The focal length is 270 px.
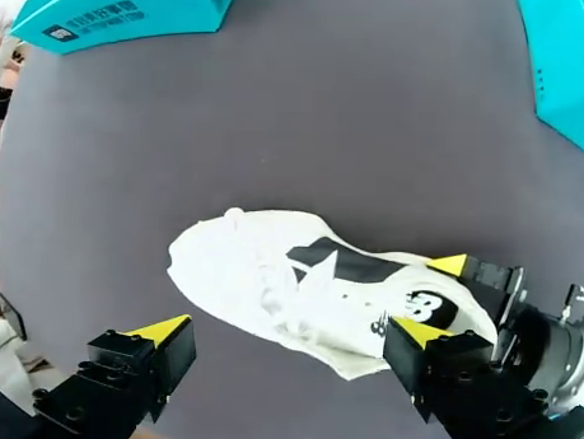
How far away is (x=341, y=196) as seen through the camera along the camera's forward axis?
0.840ft

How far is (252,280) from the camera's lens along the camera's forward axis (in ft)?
0.654

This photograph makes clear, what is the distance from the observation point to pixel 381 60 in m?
0.238

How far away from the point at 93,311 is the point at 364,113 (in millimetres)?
450

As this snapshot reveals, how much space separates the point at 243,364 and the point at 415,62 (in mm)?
395

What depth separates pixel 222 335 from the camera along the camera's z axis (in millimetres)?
283

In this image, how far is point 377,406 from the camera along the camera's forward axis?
0.270m

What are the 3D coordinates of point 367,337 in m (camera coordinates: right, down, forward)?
(0.052, 0.082, 0.170)

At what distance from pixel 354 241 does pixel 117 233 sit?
0.930ft

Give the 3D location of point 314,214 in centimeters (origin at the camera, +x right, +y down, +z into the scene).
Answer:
(2.2, -0.5, 26.0)

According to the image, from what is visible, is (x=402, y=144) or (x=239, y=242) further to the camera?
(x=402, y=144)

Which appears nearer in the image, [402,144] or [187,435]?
[402,144]

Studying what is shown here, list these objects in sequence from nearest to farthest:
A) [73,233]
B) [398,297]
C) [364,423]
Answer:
[398,297]
[364,423]
[73,233]

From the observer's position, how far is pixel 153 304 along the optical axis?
0.292 metres

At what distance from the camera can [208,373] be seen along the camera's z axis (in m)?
0.292

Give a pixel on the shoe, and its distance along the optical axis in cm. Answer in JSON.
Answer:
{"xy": [307, 288], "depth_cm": 18.7}

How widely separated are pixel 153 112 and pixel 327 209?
9.09 inches

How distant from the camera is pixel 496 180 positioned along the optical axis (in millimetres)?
234
